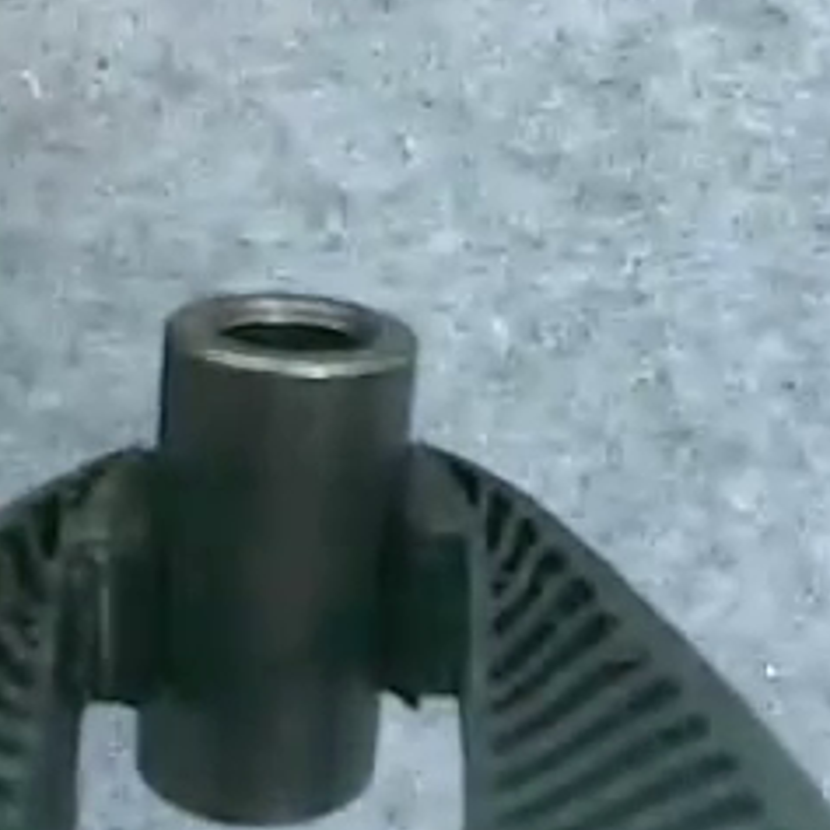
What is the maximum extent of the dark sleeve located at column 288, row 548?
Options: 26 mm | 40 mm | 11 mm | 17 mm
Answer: 40 mm
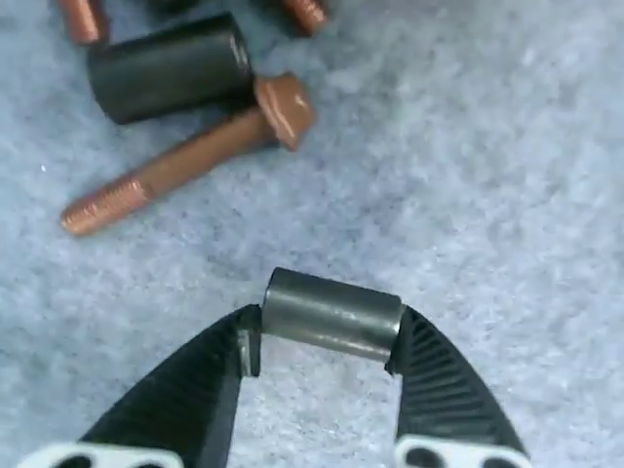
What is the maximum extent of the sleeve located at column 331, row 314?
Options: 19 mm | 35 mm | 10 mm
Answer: 35 mm
